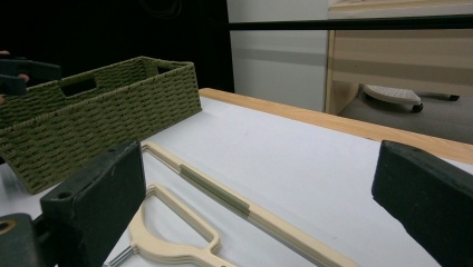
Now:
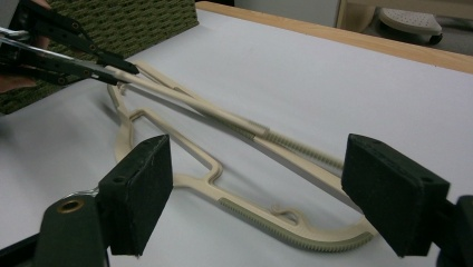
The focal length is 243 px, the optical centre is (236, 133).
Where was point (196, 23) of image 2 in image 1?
[200, 110]
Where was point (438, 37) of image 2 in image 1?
[419, 106]
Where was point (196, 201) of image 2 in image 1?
out of view
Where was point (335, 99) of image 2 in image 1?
[316, 178]
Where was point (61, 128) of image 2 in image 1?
hidden
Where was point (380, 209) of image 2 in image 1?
on the gripper
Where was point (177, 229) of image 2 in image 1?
out of view
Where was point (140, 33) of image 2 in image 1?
[152, 121]
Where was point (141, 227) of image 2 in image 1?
on the gripper
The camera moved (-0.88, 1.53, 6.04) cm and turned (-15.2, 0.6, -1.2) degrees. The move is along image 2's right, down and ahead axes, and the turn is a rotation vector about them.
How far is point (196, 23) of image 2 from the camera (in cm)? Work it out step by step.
In image 1: (200, 110)
Lens distortion: small
Corrected for the turn = (200, 110) rotated by (15.2, -0.6, 1.2) degrees = (196, 41)
Shift in y = 41 - 23 = 18 px
Pixels from centre = 41 - 133 = -92 px
Depth = (focal length * move down - pixels from centre * move ahead) / shift = (243 * 1.53 - (-92) * 6.04) / 18 = (371.79 - (-555.68)) / 18 = 927.47 / 18 = 51.5 cm
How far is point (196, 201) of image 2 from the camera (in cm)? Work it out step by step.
In image 1: out of view, so can't triangulate
Depth ~ 21.9 cm
